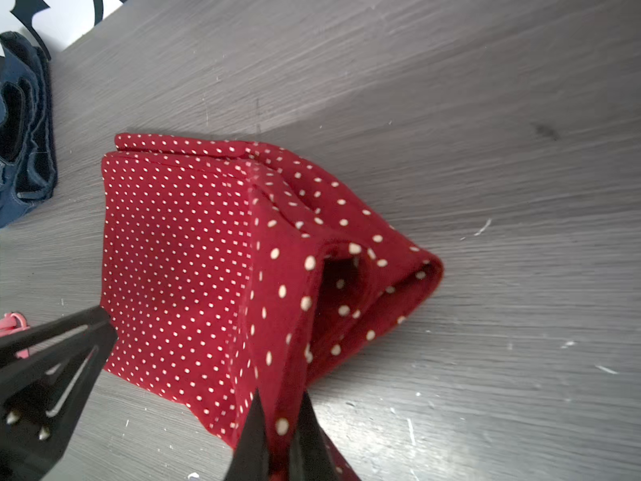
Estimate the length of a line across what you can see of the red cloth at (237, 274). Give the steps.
Real size ≈ 25.4 cm
Endpoints: (163, 397), (307, 160)
Size in the image = √((307 − 163)² + (397 − 160)²) = 277 px
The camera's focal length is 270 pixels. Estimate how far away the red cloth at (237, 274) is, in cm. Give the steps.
Depth = focal length × real size / size in the image = 270 × 25.4 / 277 = 24.8 cm
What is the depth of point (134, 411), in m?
0.322
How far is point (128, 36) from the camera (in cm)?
34.7
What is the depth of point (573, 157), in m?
0.150
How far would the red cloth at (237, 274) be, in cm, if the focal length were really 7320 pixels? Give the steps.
Depth = focal length × real size / size in the image = 7320 × 25.4 / 277 = 671.2 cm
